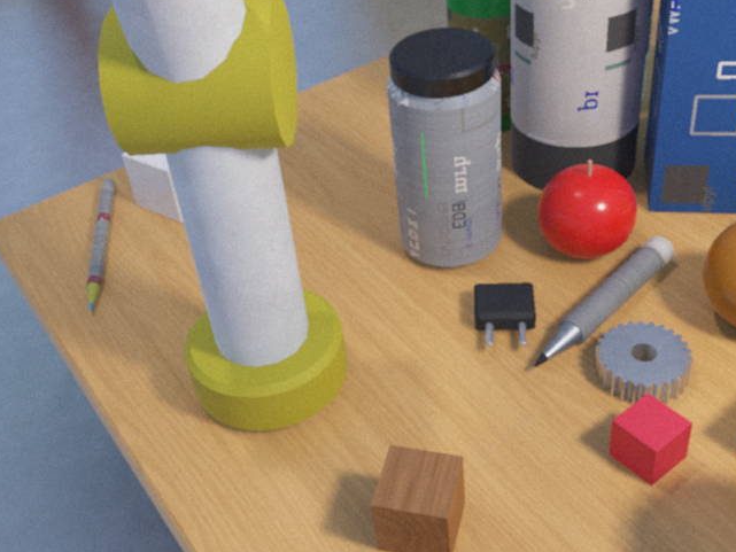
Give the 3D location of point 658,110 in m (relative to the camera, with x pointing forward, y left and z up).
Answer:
(0.608, -0.182, 0.104)

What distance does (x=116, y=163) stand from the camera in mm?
1916

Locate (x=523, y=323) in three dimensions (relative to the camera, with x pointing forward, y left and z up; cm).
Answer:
(56.9, -9.1, -2.8)

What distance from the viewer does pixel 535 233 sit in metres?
0.646

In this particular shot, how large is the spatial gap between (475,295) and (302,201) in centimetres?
17.4

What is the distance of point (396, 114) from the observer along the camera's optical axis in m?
0.563

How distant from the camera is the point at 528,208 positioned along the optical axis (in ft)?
2.189

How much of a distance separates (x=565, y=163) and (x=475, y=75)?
0.145 m

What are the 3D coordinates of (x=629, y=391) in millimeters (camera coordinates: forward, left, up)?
(525, -141, -62)

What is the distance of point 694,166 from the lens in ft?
2.042

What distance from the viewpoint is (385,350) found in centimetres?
57.5

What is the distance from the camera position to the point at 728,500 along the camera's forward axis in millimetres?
476

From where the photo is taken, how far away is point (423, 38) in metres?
0.569

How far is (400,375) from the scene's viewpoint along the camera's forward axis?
0.559 m
